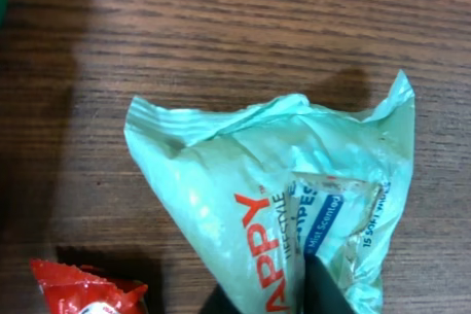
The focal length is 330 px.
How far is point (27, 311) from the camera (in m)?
0.11
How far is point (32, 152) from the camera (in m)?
0.10
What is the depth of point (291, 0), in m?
0.10
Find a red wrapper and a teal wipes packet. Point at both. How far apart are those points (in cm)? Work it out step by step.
Red wrapper: pixel (98, 309), depth ≈ 9.8 cm
Teal wipes packet: pixel (278, 176), depth ≈ 7.8 cm
Gap across the image ≈ 6.7 cm
Depth gap = 9.8 - 7.8 = 2.0 cm
Total distance = sqrt(gap across the image^2 + depth gap^2) = sqrt(6.7^2 + 2.0^2) = 7.0 cm
